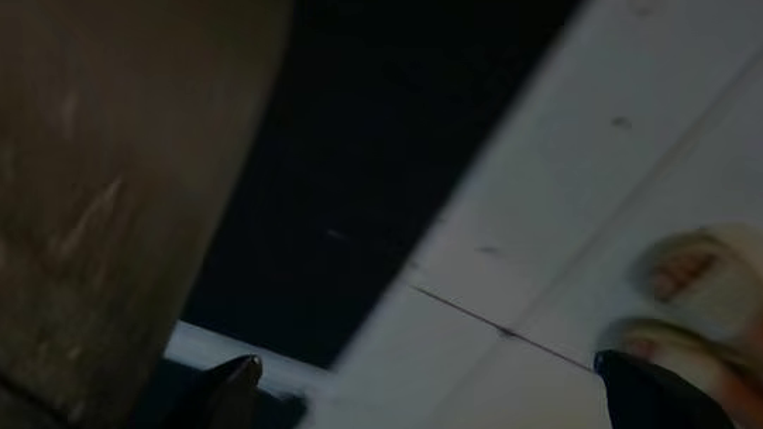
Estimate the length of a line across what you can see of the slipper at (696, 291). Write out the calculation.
Physical size ≈ 11.4 cm
Edges: (675, 318), (732, 250)
Size in pixels = √((732 − 675)² + (318 − 250)²) = 89 px
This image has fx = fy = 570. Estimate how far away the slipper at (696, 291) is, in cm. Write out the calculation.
Depth = focal length × physical size / size in pixels = 570 × 11.4 / 89 = 73.0 cm
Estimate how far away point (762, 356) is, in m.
0.794
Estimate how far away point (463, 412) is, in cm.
89.2
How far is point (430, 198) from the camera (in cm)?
64.3
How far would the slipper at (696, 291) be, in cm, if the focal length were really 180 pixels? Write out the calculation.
Depth = focal length × physical size / size in pixels = 180 × 11.4 / 89 = 23.1 cm
